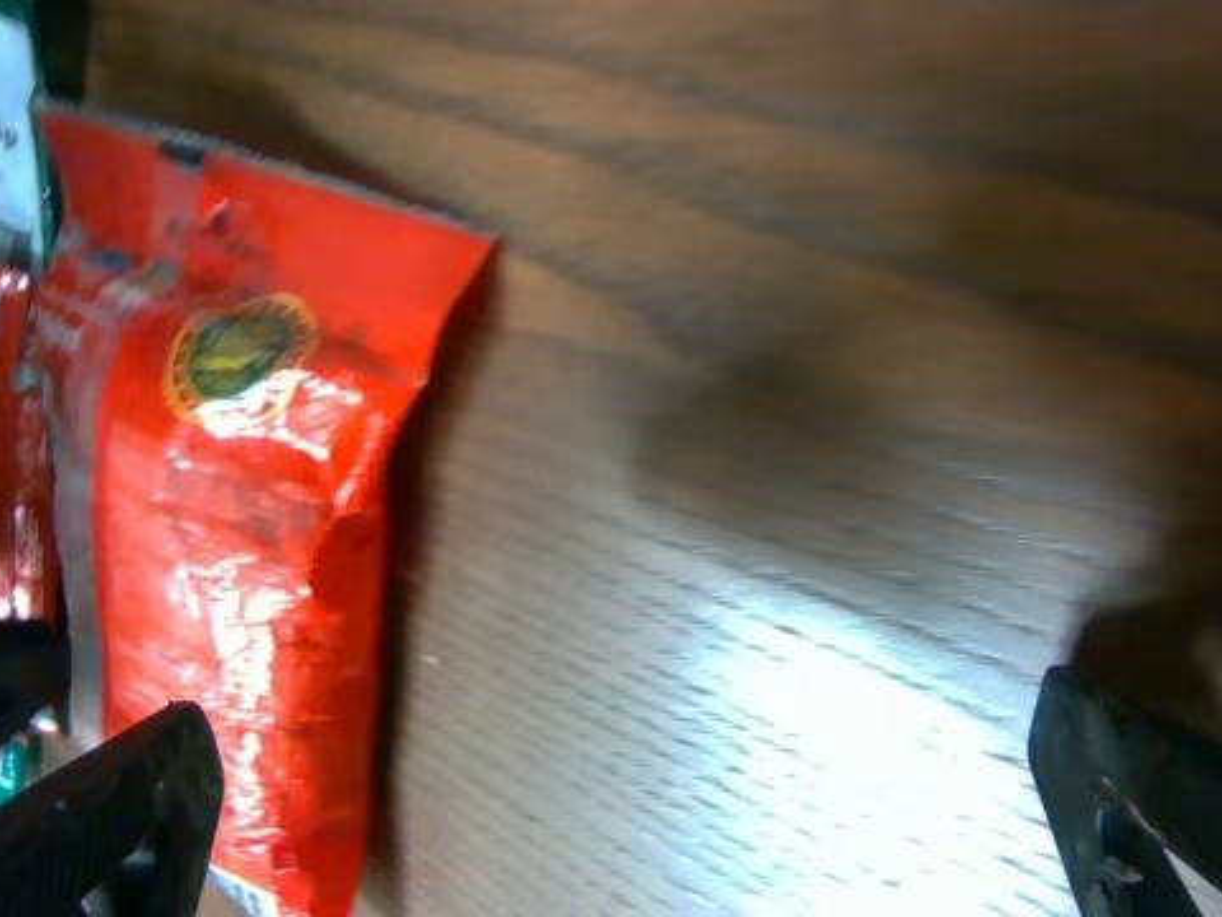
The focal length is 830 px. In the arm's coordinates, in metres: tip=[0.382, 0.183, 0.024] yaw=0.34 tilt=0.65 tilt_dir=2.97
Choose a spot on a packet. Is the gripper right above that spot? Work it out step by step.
Packet: at (250, 291)
Where the gripper would land: (736, 662)
Gap right in the picture ≈ -0.090 m
Gap up in the picture ≈ 0.057 m
Picture right, in the arm's axes = (cos(yaw), sin(yaw)) = (cos(0.34), sin(0.34)) = (0.943, 0.333)
Picture up, in the arm's axes = (-sin(yaw), cos(yaw)) = (-0.333, 0.943)
Move = gap right * picture right + gap up * picture up = -0.090 * (0.943, 0.333) + 0.057 * (-0.333, 0.943) = (-0.104, 0.024) m
New position = tip + move = (0.382, 0.183) + (-0.104, 0.024) = (0.278, 0.207) m
Length of the move = sqrt((-0.104)^2 + 0.024^2) = 0.107 m
Lined up (within 0.02 m)? 0.107 >= 0.02, so no
